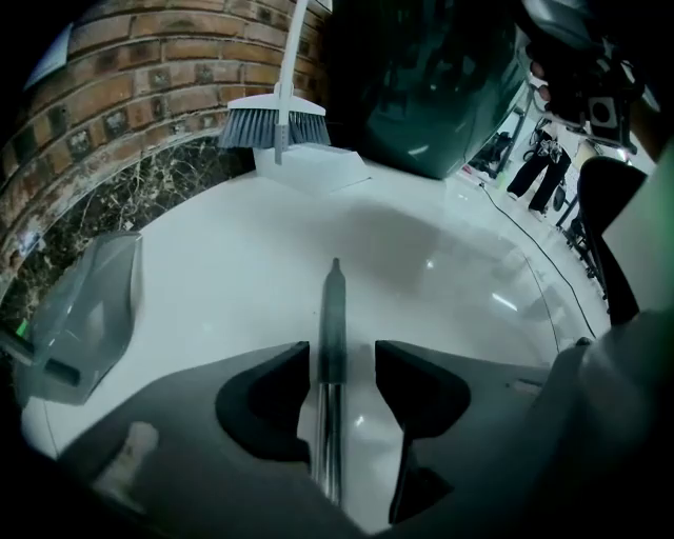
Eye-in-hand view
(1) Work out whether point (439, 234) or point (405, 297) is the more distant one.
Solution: point (439, 234)
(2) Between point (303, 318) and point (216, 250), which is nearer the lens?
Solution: point (303, 318)
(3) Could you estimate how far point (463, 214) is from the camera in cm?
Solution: about 37.7 centimeters
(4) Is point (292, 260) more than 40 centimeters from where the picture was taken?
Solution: no
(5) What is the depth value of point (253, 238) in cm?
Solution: about 20.6 centimeters
